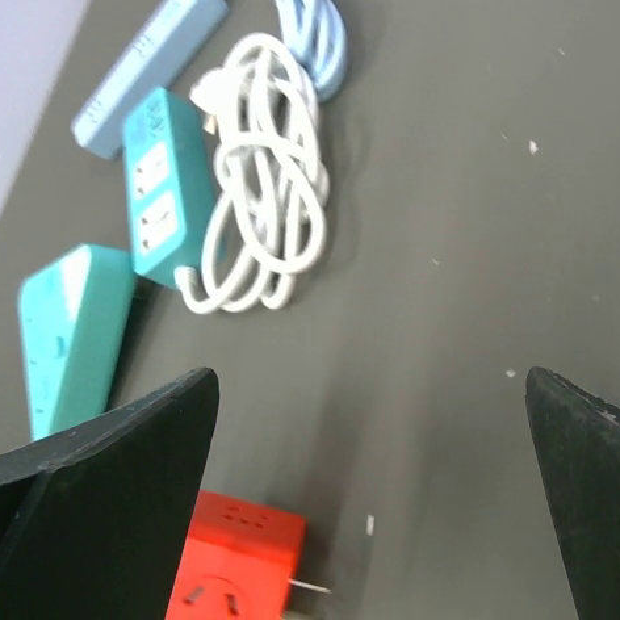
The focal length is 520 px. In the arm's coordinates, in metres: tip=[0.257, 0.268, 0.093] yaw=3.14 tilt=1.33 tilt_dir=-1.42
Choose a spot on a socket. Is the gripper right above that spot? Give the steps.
Socket: at (234, 561)
Going straight down, the gripper lands at: (476, 425)
Offset right in the picture ≈ -0.084 m
Offset up in the picture ≈ -0.051 m
Picture right, in the arm's axes = (cos(yaw), sin(yaw)) = (cos(3.14), sin(3.14)) = (-1.000, 0.002)
Picture up, in the arm's axes = (-sin(yaw), cos(yaw)) = (-0.002, -1.000)
Move = offset right × picture right + offset up × picture up = -0.084 × (-1.000, 0.002) + (-0.051) × (-0.002, -1.000) = (0.084, 0.051) m
Target = tip + move = (0.257, 0.268) + (0.084, 0.051) = (0.341, 0.319) m
Distance to move = √(0.084² + 0.051²) = 0.098 m
Lined up (within 0.02 m)? 0.098 ≥ 0.02, so no
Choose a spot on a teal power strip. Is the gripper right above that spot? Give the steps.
Teal power strip: at (155, 201)
Going straight down, the gripper lands at: (476, 425)
Offset right in the picture ≈ -0.195 m
Offset up in the picture ≈ 0.159 m
Picture right, in the arm's axes = (cos(yaw), sin(yaw)) = (cos(3.14), sin(3.14)) = (-1.000, 0.002)
Picture up, in the arm's axes = (-sin(yaw), cos(yaw)) = (-0.002, -1.000)
Move = offset right × picture right + offset up × picture up = -0.195 × (-1.000, 0.002) + 0.159 × (-0.002, -1.000) = (0.195, -0.159) m
Target = tip + move = (0.257, 0.268) + (0.195, -0.159) = (0.452, 0.109) m
Distance to move = √(0.195² + (-0.159)²) = 0.252 m
Lined up (within 0.02 m)? 0.252 ≥ 0.02, so no
